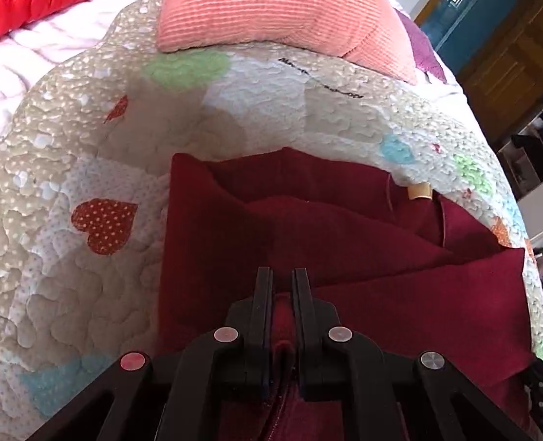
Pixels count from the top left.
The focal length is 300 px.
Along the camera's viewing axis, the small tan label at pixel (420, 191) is 270 millimetres out.
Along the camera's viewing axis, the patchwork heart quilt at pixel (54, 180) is 170 millimetres out.
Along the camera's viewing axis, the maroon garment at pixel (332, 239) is 197 millimetres out.
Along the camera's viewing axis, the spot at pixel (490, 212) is 354 millimetres out.
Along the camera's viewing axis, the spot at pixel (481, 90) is 2102 millimetres out.
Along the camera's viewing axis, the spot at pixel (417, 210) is 259 millimetres out.
